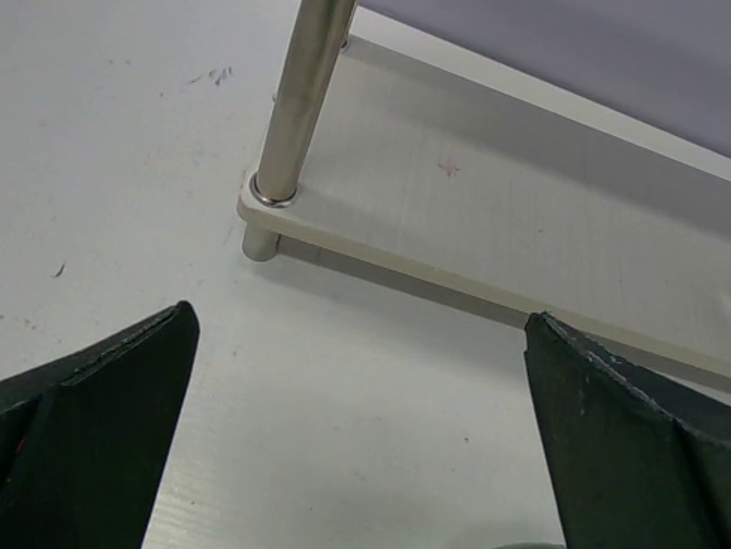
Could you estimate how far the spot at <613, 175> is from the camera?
18.4 in.
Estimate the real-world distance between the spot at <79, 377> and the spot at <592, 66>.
24.3 in.
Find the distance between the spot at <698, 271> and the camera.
17.2 in.
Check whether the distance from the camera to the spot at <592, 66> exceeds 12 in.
Yep.
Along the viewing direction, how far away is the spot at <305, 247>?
16.7 in.
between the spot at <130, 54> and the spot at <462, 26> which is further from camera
The spot at <462, 26>.
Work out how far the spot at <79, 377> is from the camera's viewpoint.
3.8 in.
